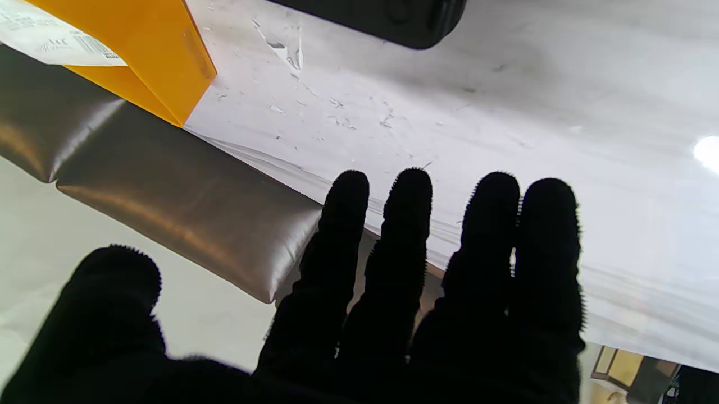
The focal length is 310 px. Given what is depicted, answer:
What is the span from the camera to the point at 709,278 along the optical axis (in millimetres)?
217

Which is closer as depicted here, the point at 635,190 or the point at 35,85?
the point at 635,190

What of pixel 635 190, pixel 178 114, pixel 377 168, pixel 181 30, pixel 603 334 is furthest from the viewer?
pixel 603 334

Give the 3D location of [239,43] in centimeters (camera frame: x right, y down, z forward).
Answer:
(-8.7, -12.2, 22.7)

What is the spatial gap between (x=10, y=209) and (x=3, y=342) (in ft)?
0.618

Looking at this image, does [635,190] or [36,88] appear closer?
[635,190]

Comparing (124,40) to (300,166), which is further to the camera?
(300,166)

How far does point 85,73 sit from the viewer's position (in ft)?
0.908

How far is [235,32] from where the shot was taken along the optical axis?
21.8 cm

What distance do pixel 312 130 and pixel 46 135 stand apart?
486mm

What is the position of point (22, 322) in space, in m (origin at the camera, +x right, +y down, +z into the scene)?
(-0.464, 0.161, 0.416)

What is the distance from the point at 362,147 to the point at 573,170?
165 millimetres

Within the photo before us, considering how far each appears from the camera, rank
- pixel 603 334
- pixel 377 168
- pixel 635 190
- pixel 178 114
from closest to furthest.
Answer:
pixel 635 190 → pixel 178 114 → pixel 377 168 → pixel 603 334

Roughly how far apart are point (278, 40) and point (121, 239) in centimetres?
44.5

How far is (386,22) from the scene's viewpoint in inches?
4.96

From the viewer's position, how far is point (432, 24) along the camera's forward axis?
0.389 feet

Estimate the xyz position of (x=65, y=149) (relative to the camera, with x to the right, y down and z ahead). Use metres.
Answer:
(-0.463, -0.092, 0.481)

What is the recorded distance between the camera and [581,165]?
180 millimetres

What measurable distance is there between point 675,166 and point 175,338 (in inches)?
22.72

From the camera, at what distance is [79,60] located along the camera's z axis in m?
0.264

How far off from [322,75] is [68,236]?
49.3cm

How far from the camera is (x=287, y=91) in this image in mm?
257

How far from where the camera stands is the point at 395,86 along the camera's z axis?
19.2 cm
